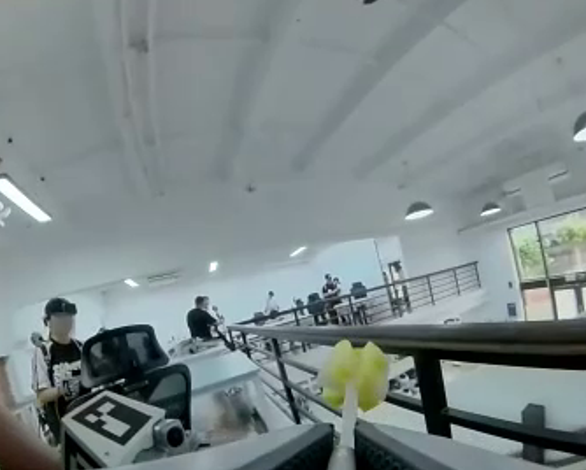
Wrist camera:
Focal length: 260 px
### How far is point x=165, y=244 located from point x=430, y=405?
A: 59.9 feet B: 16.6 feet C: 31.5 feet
B

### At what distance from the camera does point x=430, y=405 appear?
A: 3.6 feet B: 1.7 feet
B

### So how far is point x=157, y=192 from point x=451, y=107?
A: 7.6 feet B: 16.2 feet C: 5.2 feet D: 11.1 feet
B

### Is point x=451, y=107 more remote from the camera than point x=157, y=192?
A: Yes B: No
B

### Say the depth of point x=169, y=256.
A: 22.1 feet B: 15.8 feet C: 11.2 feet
B

